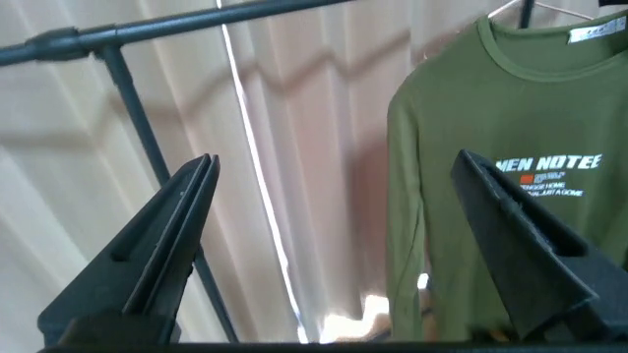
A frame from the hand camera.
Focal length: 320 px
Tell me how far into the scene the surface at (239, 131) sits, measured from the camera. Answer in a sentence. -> From the viewpoint of this photo, the surface at (239, 131) is 64.2cm away.
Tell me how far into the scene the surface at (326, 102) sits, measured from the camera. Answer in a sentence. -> From the viewpoint of this photo, the surface at (326, 102) is 69.4cm away.
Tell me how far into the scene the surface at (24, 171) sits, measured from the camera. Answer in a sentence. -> From the viewpoint of this photo, the surface at (24, 171) is 51.5cm away.
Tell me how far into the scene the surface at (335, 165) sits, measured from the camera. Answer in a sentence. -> From the viewpoint of this photo, the surface at (335, 165) is 79.0cm away.
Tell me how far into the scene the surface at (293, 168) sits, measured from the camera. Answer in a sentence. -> From the viewpoint of this photo, the surface at (293, 168) is 74.9cm away.
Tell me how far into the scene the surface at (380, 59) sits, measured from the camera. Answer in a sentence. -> From the viewpoint of this photo, the surface at (380, 59) is 68.7cm away.
